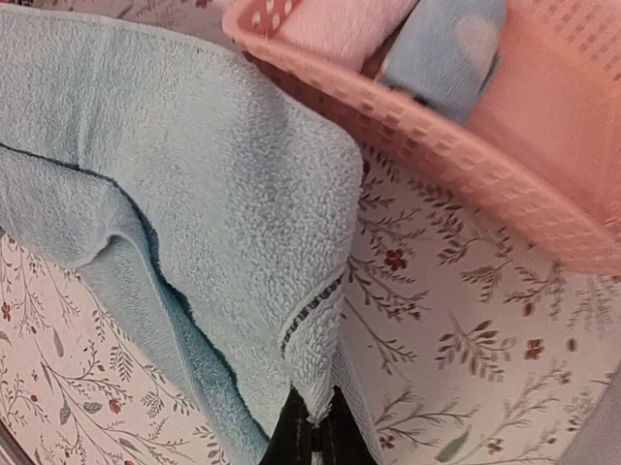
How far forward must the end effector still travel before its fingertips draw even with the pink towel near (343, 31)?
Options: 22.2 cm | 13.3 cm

13.3 cm

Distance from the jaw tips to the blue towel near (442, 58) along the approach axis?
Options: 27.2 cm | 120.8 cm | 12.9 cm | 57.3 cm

12.9 cm

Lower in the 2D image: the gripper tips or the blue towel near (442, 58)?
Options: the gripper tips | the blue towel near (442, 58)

the gripper tips

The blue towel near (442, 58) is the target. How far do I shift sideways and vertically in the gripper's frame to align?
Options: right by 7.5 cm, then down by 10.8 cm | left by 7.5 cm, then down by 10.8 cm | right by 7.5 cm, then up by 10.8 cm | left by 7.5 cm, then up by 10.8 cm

right by 7.5 cm, then up by 10.8 cm

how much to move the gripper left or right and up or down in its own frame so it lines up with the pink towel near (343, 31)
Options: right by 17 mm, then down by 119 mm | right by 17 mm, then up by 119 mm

right by 17 mm, then up by 119 mm

